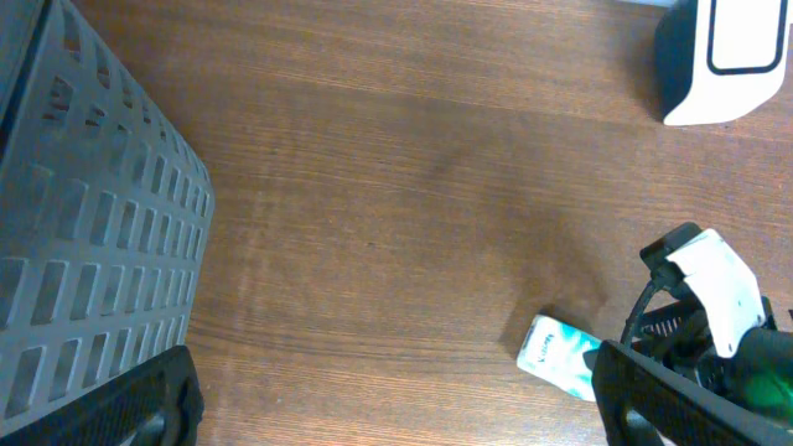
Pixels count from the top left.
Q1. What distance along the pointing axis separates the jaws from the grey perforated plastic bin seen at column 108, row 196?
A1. 12.6 cm

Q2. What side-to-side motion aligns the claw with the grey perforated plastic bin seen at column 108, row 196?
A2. Left by 15.4 cm

